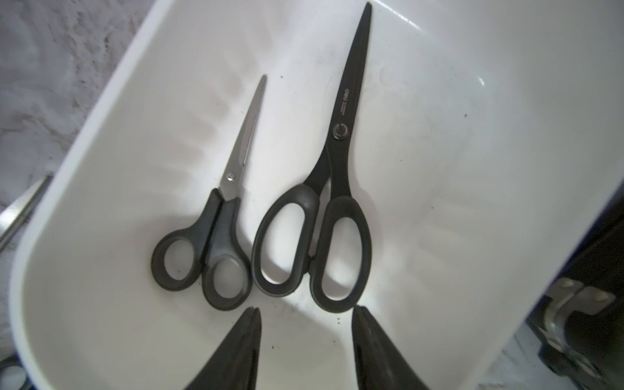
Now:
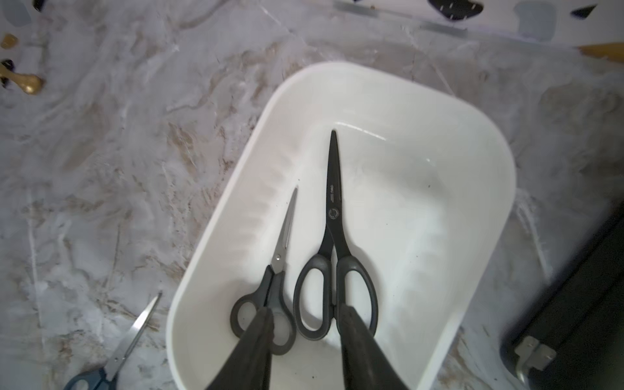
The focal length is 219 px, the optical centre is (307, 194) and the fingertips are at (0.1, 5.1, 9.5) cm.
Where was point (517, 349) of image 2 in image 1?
[549, 292]
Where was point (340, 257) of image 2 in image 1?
[334, 196]
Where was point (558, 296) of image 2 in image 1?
[604, 236]
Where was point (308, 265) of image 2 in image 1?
[286, 198]
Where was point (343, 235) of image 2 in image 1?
[346, 165]
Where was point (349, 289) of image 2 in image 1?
[337, 239]
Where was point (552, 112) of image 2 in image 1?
out of view
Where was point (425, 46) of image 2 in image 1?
out of view
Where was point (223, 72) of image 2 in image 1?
out of view
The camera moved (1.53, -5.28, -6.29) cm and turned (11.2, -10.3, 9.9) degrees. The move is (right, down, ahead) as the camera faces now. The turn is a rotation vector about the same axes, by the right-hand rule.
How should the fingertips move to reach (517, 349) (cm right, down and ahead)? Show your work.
Same point in image 1: (549, 292)
Lens distortion: small
Corrected for the turn = (549, 292) rotated by (-11.2, 10.3, -9.9) degrees = (727, 321)
Parallax in x = 727 − 517 = 210 px
Pixels from centre = 727 − 307 = 420 px
Depth = (focal length × move right − pixels from centre × move ahead) / parallax = (219 × 1.53 − 420 × (-6.29)) / 210 = (335.07 − (-2641.8)) / 210 = 2976.87 / 210 = 14.2 cm
Right of the camera ≈ 13.7 cm
Down from the camera ≈ 9.5 cm
Offset = (right, down, depth) − fingertips = (13.7, 9.5, 14.2) − (0.1, 5.1, 9.5) = (13.6, 4.4, 4.7) cm
Between the fingers? no
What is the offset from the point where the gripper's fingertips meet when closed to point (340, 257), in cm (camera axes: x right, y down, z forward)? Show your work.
Same point in image 1: (334, 196)
Lens distortion: small
Corrected for the turn = (334, 196) rotated by (-11.2, 10.3, -9.9) degrees = (380, 232)
Parallax in x = 380 − 340 = 40 px
Pixels from centre = 380 − 307 = 73 px
Depth = (focal length × move right − pixels from centre × move ahead) / parallax = (219 × 1.53 − 73 × (-6.29)) / 40 = (335.07 − (-459.17)) / 40 = 794.24 / 40 = 19.9 cm
Right of the camera ≈ 3.0 cm
Down from the camera ≈ 5.4 cm
Offset = (right, down, depth) − fingertips = (3.0, 5.4, 19.9) − (0.1, 5.1, 9.5) = (2.9, 0.3, 10.4) cm
Between the fingers? no
